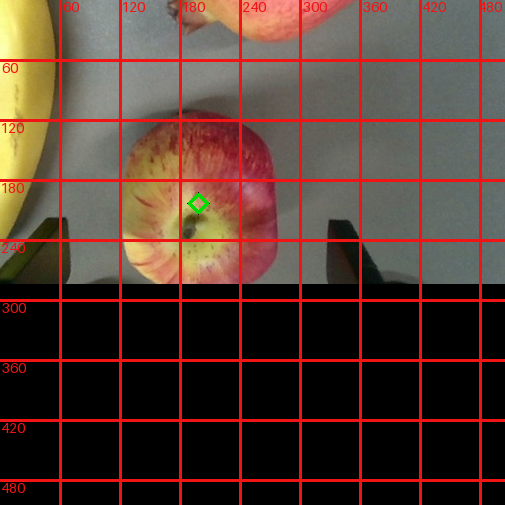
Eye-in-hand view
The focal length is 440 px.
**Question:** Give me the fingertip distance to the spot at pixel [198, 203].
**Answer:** It measures 1.5cm.

